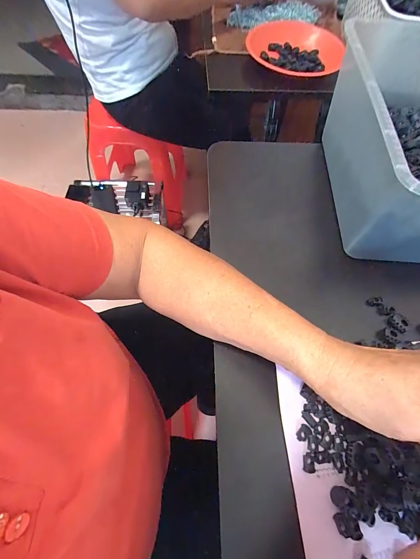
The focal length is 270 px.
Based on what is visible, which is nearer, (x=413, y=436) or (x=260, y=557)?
(x=413, y=436)

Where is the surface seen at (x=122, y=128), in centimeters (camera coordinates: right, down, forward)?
(-28.7, -49.6, 88.0)

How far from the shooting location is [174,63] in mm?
781

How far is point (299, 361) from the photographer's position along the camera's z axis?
207mm

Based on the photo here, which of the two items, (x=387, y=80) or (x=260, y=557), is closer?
(x=260, y=557)

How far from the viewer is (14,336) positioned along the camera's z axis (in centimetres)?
16.8

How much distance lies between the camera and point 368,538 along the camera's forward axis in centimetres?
22.0

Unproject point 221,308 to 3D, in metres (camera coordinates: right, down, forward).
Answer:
(0.011, 0.027, 0.246)

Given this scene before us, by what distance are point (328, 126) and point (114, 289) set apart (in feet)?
1.324

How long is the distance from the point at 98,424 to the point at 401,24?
666 millimetres

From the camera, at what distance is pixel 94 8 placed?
0.589 meters

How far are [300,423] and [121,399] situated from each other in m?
0.171

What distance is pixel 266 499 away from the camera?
1.084 ft

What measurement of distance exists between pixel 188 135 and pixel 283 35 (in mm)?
416

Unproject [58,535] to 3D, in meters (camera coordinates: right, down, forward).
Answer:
(-0.091, 0.154, 0.161)

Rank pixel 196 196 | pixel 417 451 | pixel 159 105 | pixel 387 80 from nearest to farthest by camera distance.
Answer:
pixel 417 451
pixel 387 80
pixel 159 105
pixel 196 196

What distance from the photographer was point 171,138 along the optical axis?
92.2cm

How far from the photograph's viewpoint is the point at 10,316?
0.167 meters

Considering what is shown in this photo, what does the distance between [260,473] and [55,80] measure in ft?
7.142

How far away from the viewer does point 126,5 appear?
0.535m

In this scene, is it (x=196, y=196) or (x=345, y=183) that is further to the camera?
(x=196, y=196)

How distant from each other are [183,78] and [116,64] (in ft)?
0.598

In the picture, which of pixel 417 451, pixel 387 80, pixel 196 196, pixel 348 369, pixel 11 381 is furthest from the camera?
pixel 196 196
